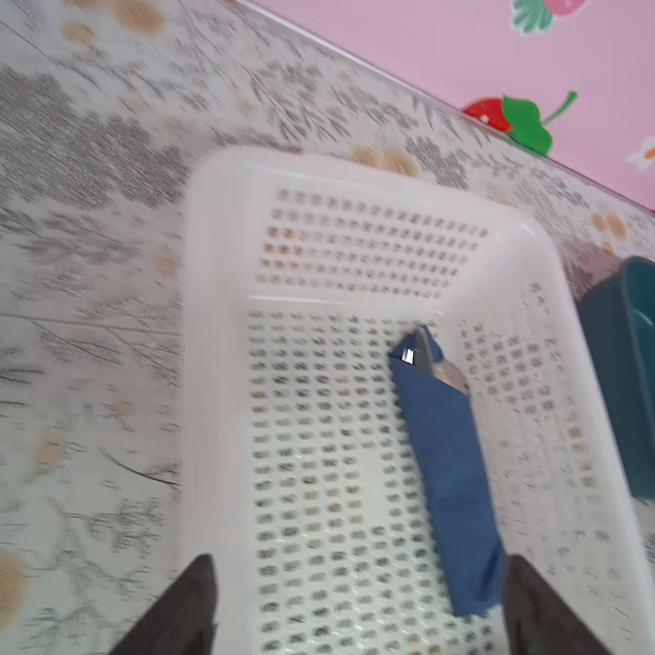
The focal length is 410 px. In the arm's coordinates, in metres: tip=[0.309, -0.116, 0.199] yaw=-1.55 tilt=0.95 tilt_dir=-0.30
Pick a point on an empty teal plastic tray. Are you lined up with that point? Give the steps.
Empty teal plastic tray: at (610, 372)
Spot straight below the gripper: (233, 556)
Error right in the picture ≈ 0.349 m
Error up in the picture ≈ 0.151 m
Picture right, in the arm's axes = (cos(yaw), sin(yaw)) = (cos(-1.55), sin(-1.55)) = (0.021, -1.000)
Picture up, in the arm's axes = (-sin(yaw), cos(yaw)) = (1.000, 0.021)
Move = error right · picture right + error up · picture up = 0.349 · (0.021, -1.000) + 0.151 · (1.000, 0.021) = (0.158, -0.346) m
Goal = tip + move = (0.309, -0.116) + (0.158, -0.346) = (0.467, -0.462) m
Distance to move = √(0.158² + (-0.346)²) = 0.380 m
Lined up (within 0.02 m)? 0.380 ≥ 0.02, so no
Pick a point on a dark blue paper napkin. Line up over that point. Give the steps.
Dark blue paper napkin: at (447, 467)
Spot straight below the gripper: (233, 556)
Error right in the picture ≈ 0.146 m
Error up in the picture ≈ 0.053 m
Picture right, in the arm's axes = (cos(yaw), sin(yaw)) = (cos(-1.55), sin(-1.55)) = (0.021, -1.000)
Picture up, in the arm's axes = (-sin(yaw), cos(yaw)) = (1.000, 0.021)
Move = error right · picture right + error up · picture up = 0.146 · (0.021, -1.000) + 0.053 · (1.000, 0.021) = (0.056, -0.145) m
Goal = tip + move = (0.309, -0.116) + (0.056, -0.145) = (0.365, -0.261) m
Distance to move = √(0.056² + (-0.145)²) = 0.155 m
Already lined up (within 0.02 m)? 0.155 ≥ 0.02, so no
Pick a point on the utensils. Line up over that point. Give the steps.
Utensils: at (447, 374)
Spot straight below the gripper: (233, 556)
Error right in the picture ≈ 0.165 m
Error up in the picture ≈ 0.131 m
Picture right, in the arm's axes = (cos(yaw), sin(yaw)) = (cos(-1.55), sin(-1.55)) = (0.021, -1.000)
Picture up, in the arm's axes = (-sin(yaw), cos(yaw)) = (1.000, 0.021)
Move = error right · picture right + error up · picture up = 0.165 · (0.021, -1.000) + 0.131 · (1.000, 0.021) = (0.134, -0.162) m
Goal = tip + move = (0.309, -0.116) + (0.134, -0.162) = (0.443, -0.278) m
Distance to move = √(0.134² + (-0.162)²) = 0.210 m
Already lined up (within 0.02 m)? 0.210 ≥ 0.02, so no
